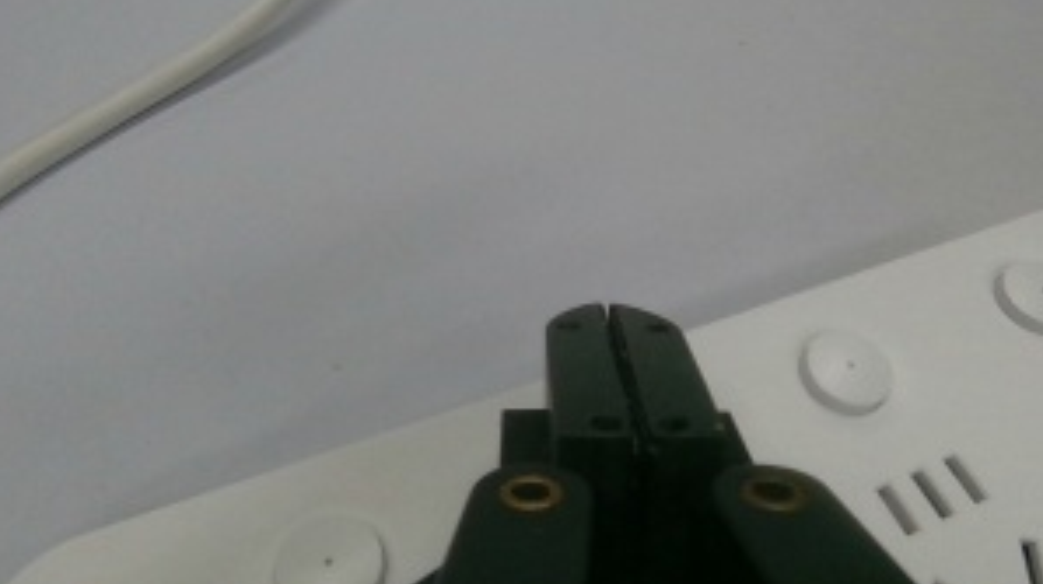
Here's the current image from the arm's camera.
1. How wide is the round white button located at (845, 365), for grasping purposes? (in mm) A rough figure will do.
14 millimetres
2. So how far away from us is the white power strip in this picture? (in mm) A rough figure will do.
122 millimetres
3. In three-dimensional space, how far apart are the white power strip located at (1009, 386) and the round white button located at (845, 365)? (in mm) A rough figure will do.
28 millimetres
